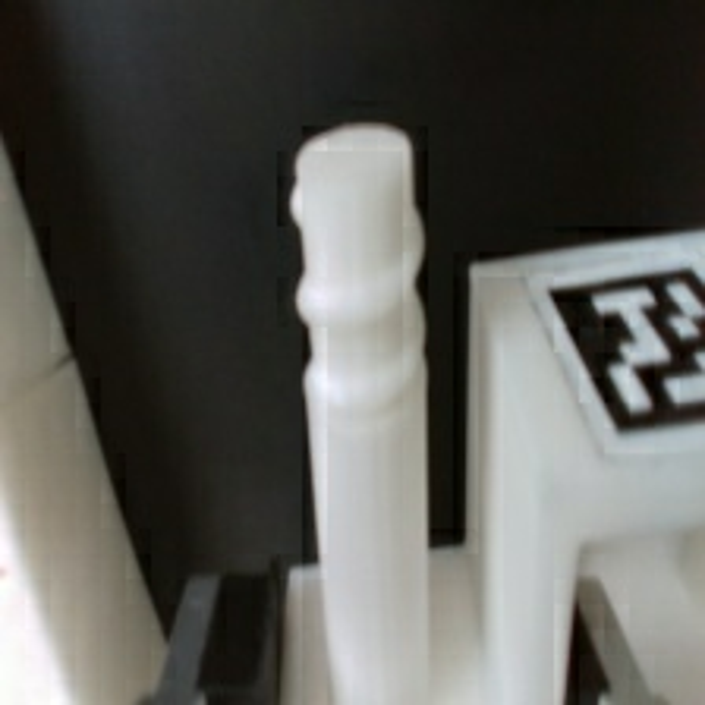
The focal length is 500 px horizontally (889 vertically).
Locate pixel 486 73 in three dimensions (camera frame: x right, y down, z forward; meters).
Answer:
(0.028, -0.034, 0.109)

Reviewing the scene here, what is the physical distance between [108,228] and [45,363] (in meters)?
0.023

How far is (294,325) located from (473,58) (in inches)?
2.11

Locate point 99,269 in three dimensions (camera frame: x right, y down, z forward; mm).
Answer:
(-63, -11, 122)

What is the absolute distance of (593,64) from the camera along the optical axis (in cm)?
10.7

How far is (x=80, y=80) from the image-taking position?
0.377 ft

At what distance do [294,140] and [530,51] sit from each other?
5.3cm

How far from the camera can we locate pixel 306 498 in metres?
0.129

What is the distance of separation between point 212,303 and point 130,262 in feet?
0.067

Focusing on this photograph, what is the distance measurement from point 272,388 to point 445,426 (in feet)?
0.143

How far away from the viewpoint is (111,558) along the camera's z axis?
125 millimetres

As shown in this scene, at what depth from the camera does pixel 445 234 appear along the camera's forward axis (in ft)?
0.379

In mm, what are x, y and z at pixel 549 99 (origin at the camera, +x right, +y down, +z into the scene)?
(42, -30, 109)

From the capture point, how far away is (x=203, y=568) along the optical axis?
134mm

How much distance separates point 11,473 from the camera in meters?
0.102

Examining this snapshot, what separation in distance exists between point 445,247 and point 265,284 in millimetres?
43

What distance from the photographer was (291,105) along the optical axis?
11.3 centimetres

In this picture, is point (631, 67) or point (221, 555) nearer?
point (631, 67)

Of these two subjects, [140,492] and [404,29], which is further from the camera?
[140,492]

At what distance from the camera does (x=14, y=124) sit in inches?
4.63
